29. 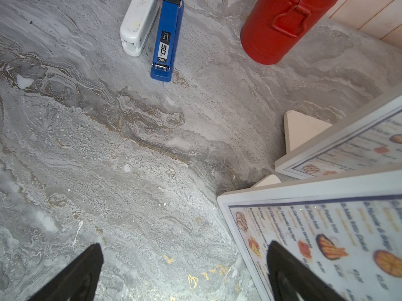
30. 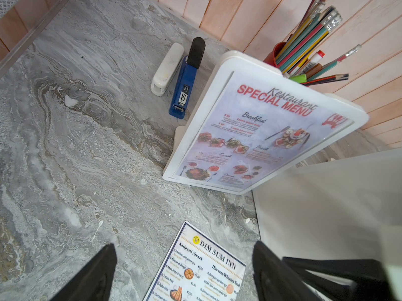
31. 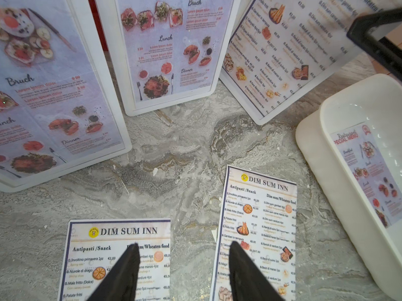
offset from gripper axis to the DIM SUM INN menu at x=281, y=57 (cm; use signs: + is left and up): -14.3, 9.4
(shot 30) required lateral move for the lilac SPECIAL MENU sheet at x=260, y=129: right
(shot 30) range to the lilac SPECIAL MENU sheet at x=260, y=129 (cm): 18.9
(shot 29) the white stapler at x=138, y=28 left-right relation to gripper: left
